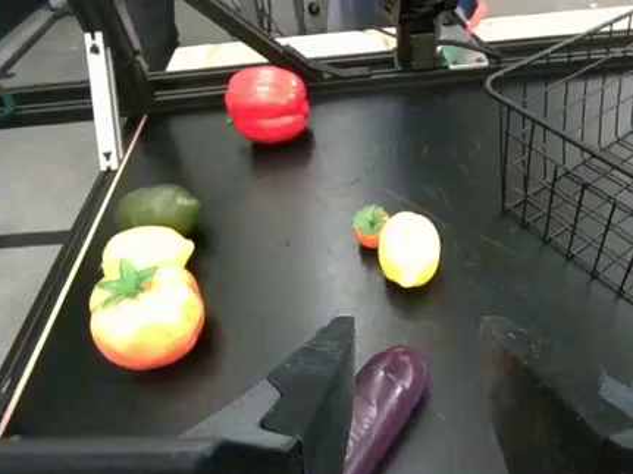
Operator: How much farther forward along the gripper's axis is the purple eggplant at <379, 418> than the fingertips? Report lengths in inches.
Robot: Around 5.5 inches.
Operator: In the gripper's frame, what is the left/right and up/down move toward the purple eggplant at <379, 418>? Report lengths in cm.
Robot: Left: 1.3 centimetres / down: 13.3 centimetres.
